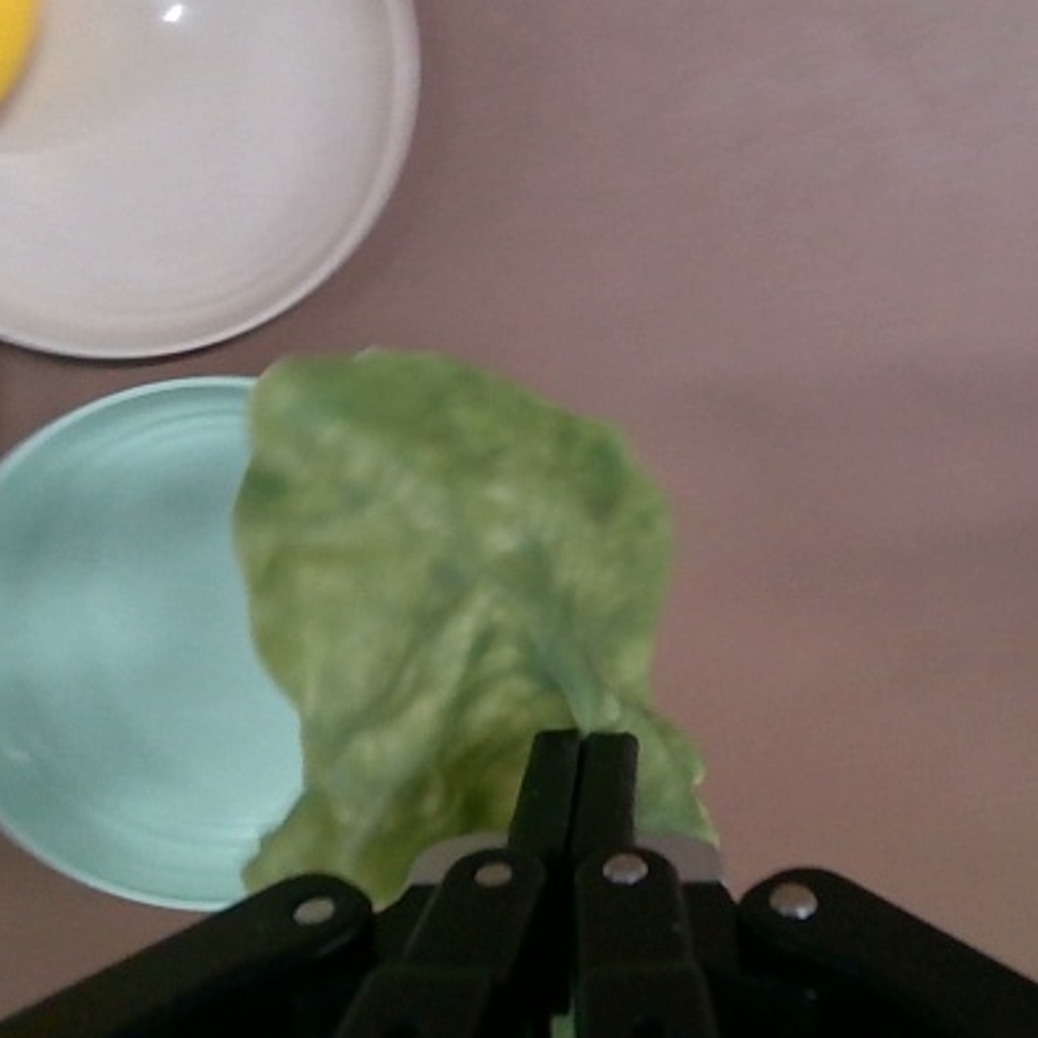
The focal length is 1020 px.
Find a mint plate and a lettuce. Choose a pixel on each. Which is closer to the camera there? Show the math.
Mint plate: pixel (80, 646), depth ≈ 36.0 cm
Lettuce: pixel (449, 594), depth ≈ 16.0 cm
Compare the depths: 16.0 < 36.0
Closer to the camera: lettuce
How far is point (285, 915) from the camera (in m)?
0.106
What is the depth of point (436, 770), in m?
0.154
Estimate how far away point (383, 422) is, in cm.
16.5
